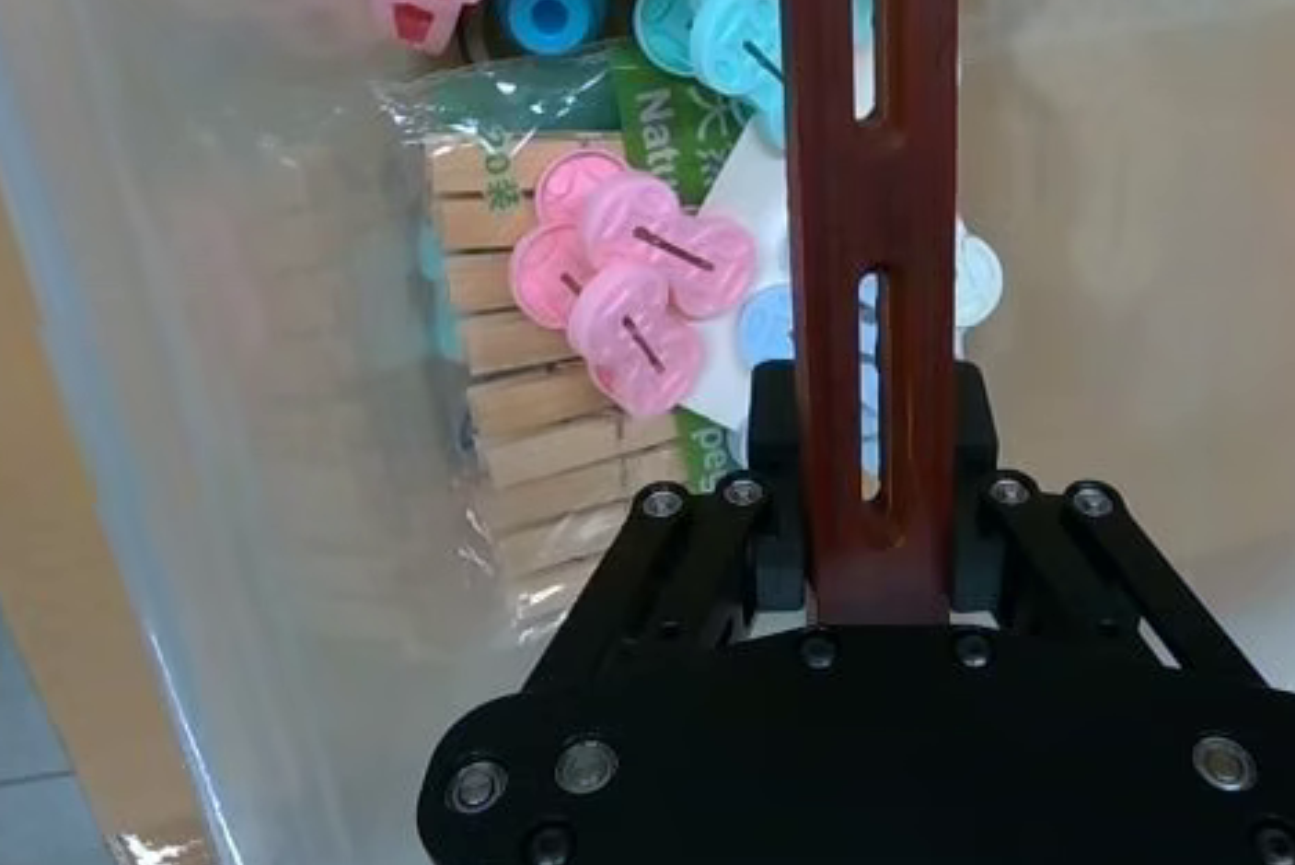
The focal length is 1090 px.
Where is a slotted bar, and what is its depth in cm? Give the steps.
Position in the image: (868, 551)
Endpoints: (788, 120), (953, 120)
Apparent span = 953 - 788 = 165 px
Real span ≈ 2.2 cm
Depth = focal length × real span / apparent span = 1090 × 2.2 / 165 = 14.5 cm
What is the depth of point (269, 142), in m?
0.27
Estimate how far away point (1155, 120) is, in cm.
32.9
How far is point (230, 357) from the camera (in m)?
0.29
